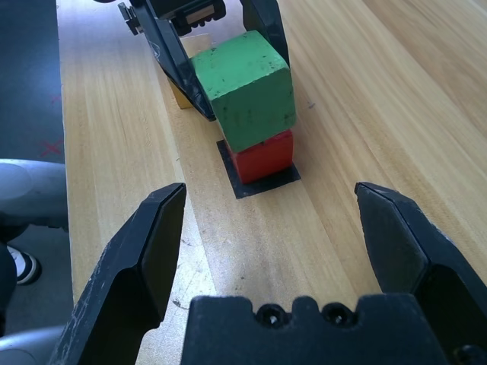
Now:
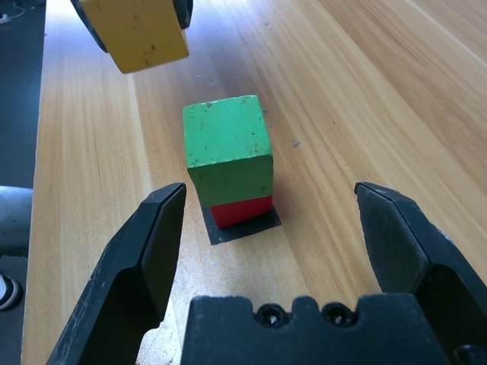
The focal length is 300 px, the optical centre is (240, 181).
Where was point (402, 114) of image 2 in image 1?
[414, 74]
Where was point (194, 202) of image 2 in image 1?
[217, 161]
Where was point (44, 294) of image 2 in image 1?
[86, 246]
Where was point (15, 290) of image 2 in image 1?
[34, 264]
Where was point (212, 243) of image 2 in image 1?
[237, 197]
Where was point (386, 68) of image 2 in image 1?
[398, 29]
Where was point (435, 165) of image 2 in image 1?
[445, 121]
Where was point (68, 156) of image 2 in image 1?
[94, 123]
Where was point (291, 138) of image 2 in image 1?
[307, 99]
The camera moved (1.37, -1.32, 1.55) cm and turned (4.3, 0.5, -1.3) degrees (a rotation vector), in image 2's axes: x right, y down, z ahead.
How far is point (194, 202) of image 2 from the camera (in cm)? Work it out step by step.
Same point in image 1: (217, 161)
Lens distortion: small
Corrected for the turn = (217, 161) rotated by (-4.3, -0.5, 1.3) degrees = (215, 183)
Parallax in x = 215 - 194 = 21 px
Pixels from centre = 215 - 240 = -25 px
Depth = (focal length × move right - pixels from centre × move ahead) / parallax = (300 × 1.37 - (-25) × 1.55) / 21 = (411 - (-38.75)) / 21 = 449.75 / 21 = 21.4 cm
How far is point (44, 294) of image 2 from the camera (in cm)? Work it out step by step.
Same point in image 1: (86, 246)
Lens distortion: small
Corrected for the turn = (86, 246) rotated by (-4.3, -0.5, 1.3) degrees = (78, 267)
Parallax in x = 78 - 44 = 34 px
Pixels from centre = 78 - 240 = -162 px
Depth = (focal length × move right - pixels from centre × move ahead) / parallax = (300 × 1.37 - (-162) × 1.55) / 34 = (411 - (-251.1)) / 34 = 662.1 / 34 = 19.5 cm
